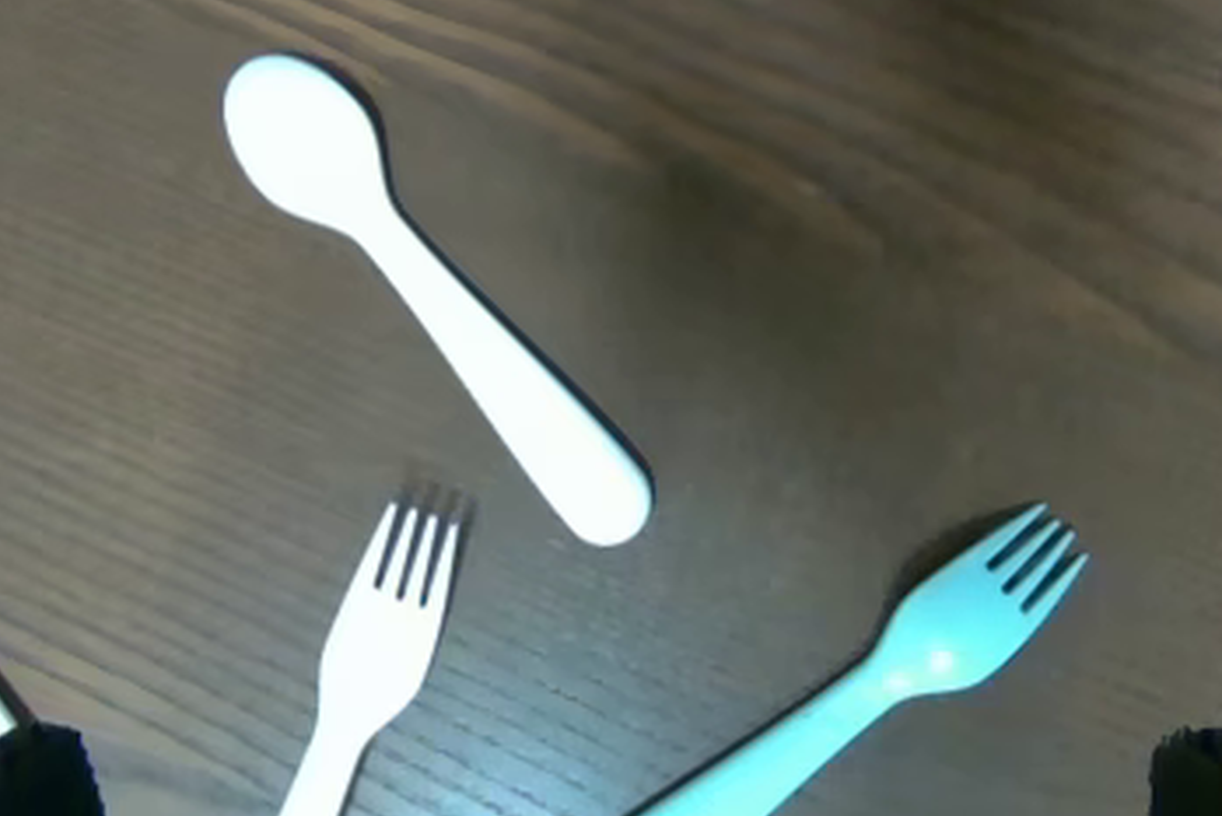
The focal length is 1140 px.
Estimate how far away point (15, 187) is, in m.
0.304
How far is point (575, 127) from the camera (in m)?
0.296
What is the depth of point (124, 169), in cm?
30.3
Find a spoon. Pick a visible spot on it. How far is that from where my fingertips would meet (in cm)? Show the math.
Where the fingertips would meet: pixel (598, 790), depth ≈ 9.5 cm
Spoon: pixel (302, 127), depth ≈ 29.6 cm
Ahead = object depth − fingertip depth = 29.6 − 9.5 = 20.1 cm
Right of the fingertips ≈ -7.9 cm
Down from the fingertips ≈ -10.2 cm
Total distance = √(ahead² + right² + down²) = √(20.1² + (-7.9)² + (-10.2)²) = 23.9 cm
